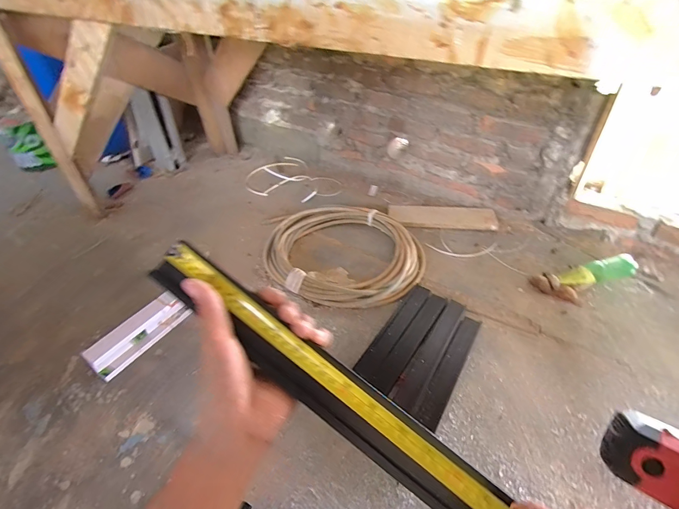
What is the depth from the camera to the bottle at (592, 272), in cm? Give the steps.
Edge pixels: (559, 282), (637, 262)
Real span across the view ≈ 21.8 cm
Span in pixels = √((637 - 559)² + (282 - 262)²) = 81 px
Focal length ≈ 350 px
Distance from the camera = focal length × real span / span in pixels = 350 × 21.8 / 81 = 94.2 cm
